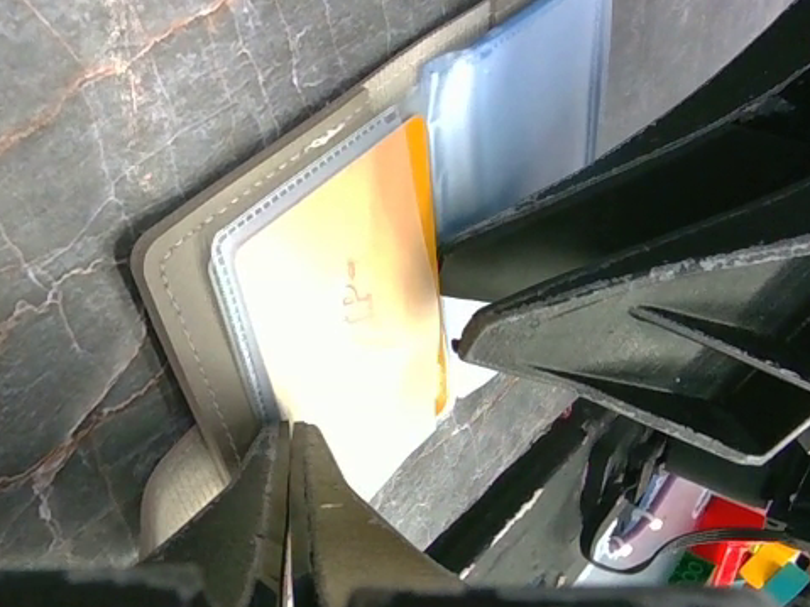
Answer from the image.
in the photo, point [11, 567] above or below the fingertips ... below
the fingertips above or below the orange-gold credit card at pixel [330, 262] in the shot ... below
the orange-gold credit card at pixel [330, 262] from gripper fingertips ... 3.7 centimeters
